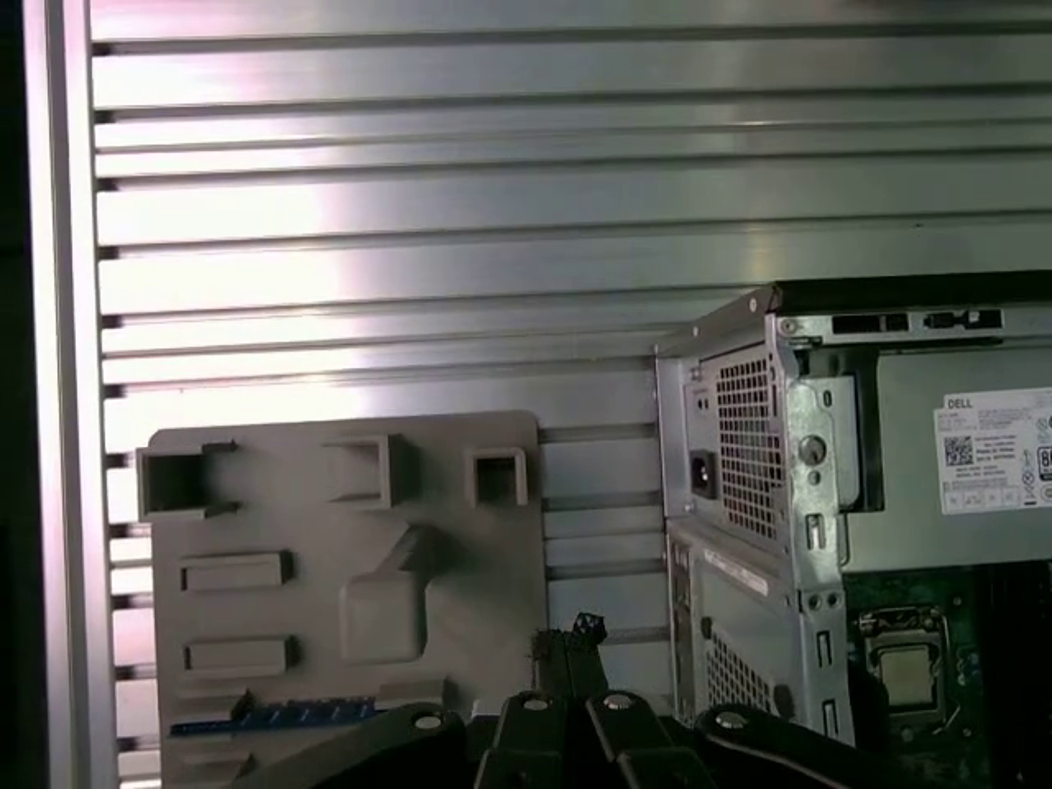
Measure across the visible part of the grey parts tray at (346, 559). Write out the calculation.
Physical span ≈ 21.8 cm
Edge pixels: (155, 612), (545, 586)
Span in pixels = sqrt((545 - 155)^2 + (612 - 586)^2) = 391 px
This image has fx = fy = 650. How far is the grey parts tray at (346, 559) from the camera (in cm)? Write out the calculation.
Distance from the camera = focal length * physical span / span in pixels = 650 * 21.8 / 391 = 36.2 cm
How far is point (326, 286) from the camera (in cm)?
37.6
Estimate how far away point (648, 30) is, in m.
0.389
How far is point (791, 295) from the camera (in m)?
0.214
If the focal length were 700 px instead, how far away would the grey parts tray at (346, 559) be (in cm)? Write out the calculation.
Distance from the camera = focal length * physical span / span in pixels = 700 * 21.8 / 391 = 39.0 cm
